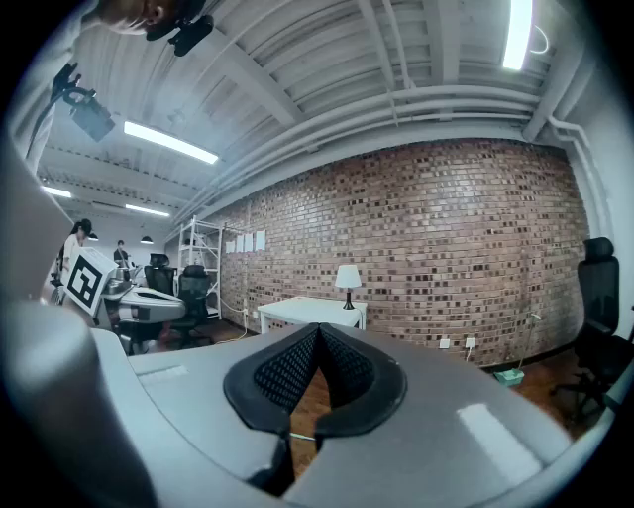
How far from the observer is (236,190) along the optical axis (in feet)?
9.00

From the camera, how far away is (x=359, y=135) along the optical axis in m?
1.57

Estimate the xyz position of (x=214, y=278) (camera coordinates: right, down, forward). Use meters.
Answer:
(-2.154, 0.575, 2.739)

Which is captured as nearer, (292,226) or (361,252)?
(361,252)

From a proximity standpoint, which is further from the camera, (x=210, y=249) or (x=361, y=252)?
(x=210, y=249)

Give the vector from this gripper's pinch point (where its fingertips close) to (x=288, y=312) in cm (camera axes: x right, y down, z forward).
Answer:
(-22.1, 43.3, 101.7)

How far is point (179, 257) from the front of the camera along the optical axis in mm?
2641

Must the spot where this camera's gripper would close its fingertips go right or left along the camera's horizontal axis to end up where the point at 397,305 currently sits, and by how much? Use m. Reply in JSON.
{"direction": "right", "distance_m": 0.741}

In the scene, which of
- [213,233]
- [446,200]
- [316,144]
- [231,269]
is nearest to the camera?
[446,200]

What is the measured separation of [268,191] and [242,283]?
1559 millimetres

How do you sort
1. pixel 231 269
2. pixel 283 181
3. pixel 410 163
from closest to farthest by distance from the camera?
pixel 410 163
pixel 283 181
pixel 231 269

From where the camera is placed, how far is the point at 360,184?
4.990 feet

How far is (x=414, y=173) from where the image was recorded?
1.25 metres

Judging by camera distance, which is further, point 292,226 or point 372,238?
point 292,226

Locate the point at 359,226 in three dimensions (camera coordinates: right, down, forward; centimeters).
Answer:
(42.4, -24.6, 148.3)

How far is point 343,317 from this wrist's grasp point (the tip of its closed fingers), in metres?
0.99

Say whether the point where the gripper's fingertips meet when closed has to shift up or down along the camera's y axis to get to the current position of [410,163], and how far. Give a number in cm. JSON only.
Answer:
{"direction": "up", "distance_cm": 95.9}

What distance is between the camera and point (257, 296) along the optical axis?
2111 mm

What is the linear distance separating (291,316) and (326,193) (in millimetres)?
1369

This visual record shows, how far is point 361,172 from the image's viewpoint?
152.5 cm

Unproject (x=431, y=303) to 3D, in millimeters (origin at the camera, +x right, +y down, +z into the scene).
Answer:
(1000, 460, 1088)

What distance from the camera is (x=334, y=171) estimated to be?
1.69 meters

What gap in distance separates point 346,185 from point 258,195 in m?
1.54

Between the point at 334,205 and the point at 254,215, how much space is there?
55.87 inches

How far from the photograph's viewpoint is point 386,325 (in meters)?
1.25

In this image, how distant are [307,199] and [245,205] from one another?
1.38m

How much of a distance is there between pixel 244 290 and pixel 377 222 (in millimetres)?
2209
